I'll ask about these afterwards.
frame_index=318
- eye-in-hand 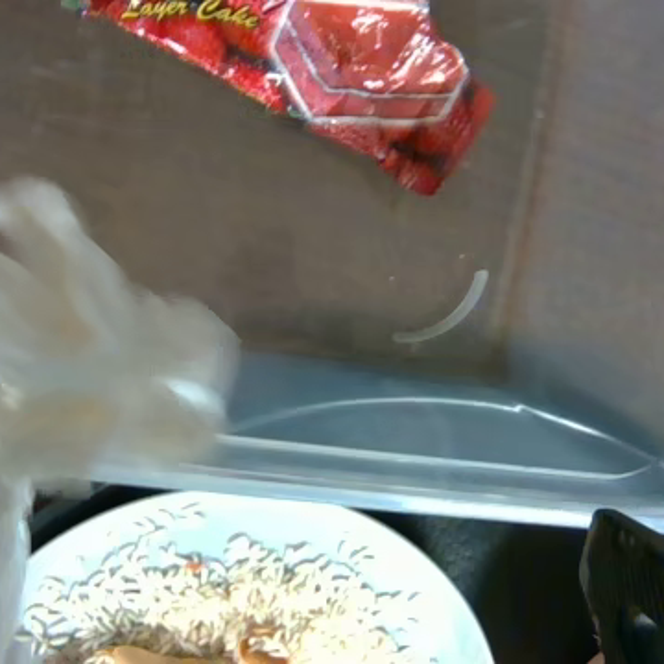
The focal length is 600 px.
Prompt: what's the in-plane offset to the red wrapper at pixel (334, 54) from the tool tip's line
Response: Right 0.011 m and up 0.069 m.

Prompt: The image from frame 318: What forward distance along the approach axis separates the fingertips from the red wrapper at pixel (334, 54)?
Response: About 0.119 m.

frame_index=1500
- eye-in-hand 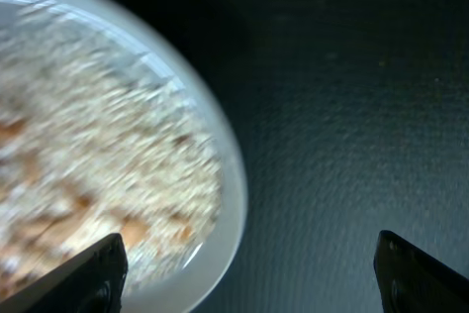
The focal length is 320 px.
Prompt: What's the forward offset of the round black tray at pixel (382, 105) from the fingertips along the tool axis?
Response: About 0.066 m.

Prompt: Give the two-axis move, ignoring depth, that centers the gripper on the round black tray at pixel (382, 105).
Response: Right 0.059 m and up 0.020 m.

